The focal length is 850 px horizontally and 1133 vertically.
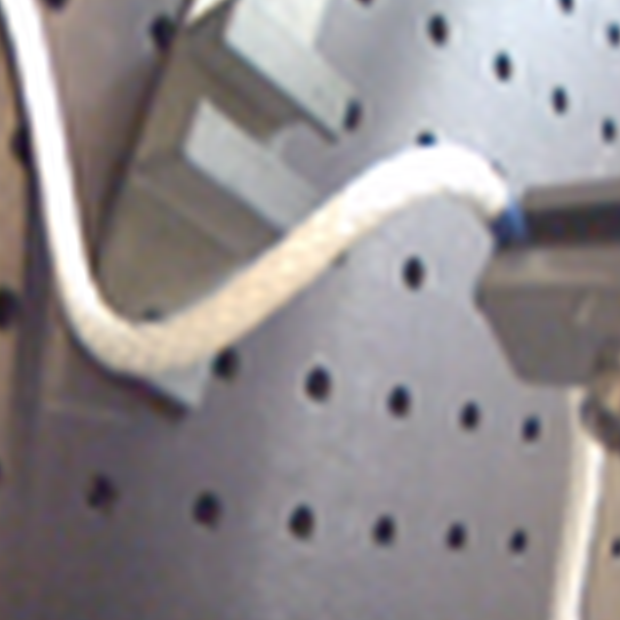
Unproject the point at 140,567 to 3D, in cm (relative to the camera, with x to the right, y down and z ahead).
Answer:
(-3.4, 3.9, 16.7)

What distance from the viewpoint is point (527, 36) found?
227 millimetres

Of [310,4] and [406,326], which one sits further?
[406,326]

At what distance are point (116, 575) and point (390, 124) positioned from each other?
100 millimetres

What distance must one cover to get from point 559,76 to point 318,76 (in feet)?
0.351

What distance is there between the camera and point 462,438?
0.704 feet

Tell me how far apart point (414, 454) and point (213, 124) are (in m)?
0.090

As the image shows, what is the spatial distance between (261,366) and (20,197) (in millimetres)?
59

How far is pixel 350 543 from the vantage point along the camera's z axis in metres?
0.195

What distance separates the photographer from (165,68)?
0.166m

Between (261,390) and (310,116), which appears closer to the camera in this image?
(310,116)

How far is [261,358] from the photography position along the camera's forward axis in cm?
18.2

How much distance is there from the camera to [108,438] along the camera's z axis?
0.536 feet

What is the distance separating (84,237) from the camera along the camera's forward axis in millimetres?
160

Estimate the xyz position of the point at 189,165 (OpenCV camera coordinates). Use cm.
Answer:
(-2.1, -1.9, 14.4)

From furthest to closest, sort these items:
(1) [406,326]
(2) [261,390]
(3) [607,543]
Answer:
(3) [607,543], (1) [406,326], (2) [261,390]

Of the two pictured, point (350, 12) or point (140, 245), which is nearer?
point (140, 245)

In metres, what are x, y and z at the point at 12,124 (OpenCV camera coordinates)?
(-0.056, -0.026, 0.152)

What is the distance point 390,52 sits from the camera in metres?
0.201

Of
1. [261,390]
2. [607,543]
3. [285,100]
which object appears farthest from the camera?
[607,543]

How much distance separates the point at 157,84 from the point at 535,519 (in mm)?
138

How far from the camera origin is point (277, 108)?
164mm
